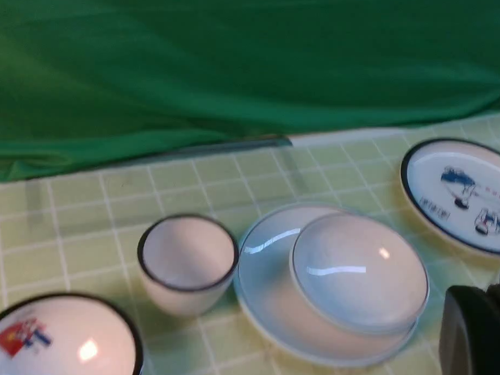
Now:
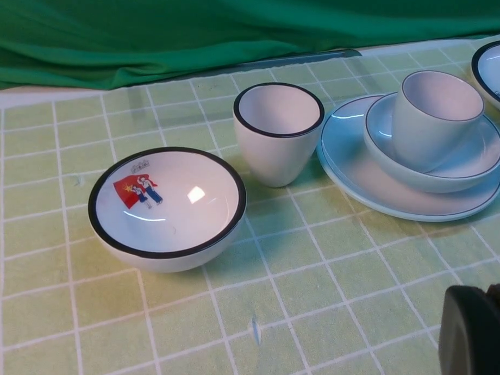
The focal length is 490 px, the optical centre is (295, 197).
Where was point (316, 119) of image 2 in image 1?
[229, 266]
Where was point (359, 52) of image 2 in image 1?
[290, 140]
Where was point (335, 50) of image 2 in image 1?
[265, 137]
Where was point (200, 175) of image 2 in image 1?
[95, 326]
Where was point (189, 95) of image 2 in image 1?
[99, 193]
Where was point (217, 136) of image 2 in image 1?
[124, 248]
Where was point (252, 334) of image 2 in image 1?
out of view
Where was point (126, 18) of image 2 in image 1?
[29, 106]
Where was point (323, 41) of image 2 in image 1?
[253, 129]
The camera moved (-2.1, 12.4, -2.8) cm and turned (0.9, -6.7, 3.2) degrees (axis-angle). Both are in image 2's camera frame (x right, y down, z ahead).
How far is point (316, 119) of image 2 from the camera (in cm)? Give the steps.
In image 1: (229, 266)
Lens distortion: small
With the camera's turn undone = (229, 266) rotated by (-0.9, 6.7, -3.2) degrees = (291, 275)
Parallax in y = 275 − 119 = 156 px
Pixels from centre = 275 − 197 = 78 px
Depth = (focal length × move down − pixels from centre × move ahead) / parallax = (490 × 12.4 − 78 × (-2.8)) / 156 = (6076 − (-218.4)) / 156 = 6294.4 / 156 = 40.3 cm
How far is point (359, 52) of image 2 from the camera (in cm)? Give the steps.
In image 1: (290, 140)
Lens distortion: small
With the camera's turn undone = (290, 140) rotated by (-0.9, 6.7, -3.2) degrees = (344, 146)
Parallax in y = 146 − 52 = 94 px
Pixels from centre = 146 − 197 = -51 px
Depth = (focal length × move down − pixels from centre × move ahead) / parallax = (490 × 12.4 − (-51) × (-2.8)) / 94 = (6076 − 142.8) / 94 = 5933.2 / 94 = 63.1 cm
